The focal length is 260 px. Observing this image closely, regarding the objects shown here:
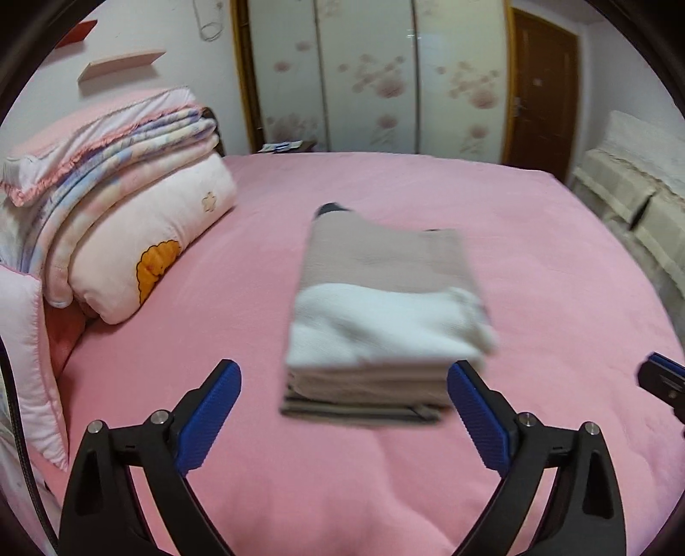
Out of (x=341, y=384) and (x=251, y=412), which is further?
(x=251, y=412)

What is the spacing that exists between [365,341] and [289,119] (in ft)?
7.035

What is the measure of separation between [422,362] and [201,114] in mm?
802

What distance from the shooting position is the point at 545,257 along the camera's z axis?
547 millimetres

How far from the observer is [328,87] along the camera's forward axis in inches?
61.10

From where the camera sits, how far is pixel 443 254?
1.142 feet

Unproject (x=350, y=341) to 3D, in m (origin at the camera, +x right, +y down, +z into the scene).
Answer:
(0.009, 0.053, 0.274)

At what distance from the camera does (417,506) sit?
0.745 ft

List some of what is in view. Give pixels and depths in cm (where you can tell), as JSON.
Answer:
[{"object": "pink bed", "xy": [535, 265], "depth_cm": 52.2}, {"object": "pink pillow", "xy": [150, 257], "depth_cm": 48.4}, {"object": "cream-covered seat", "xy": [634, 201]}, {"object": "brown door", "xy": [540, 94]}]

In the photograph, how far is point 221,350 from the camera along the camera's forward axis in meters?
0.411

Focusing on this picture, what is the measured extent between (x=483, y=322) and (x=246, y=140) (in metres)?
2.299

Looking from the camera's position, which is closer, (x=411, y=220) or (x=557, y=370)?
(x=557, y=370)

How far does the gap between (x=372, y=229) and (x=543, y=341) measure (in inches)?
14.47

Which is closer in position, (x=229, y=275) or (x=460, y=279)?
(x=460, y=279)

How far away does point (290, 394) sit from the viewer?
0.349 m

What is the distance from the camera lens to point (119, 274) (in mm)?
399

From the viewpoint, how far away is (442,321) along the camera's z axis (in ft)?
0.953

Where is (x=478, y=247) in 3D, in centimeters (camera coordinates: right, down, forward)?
(34.1, -10.7, 58.9)
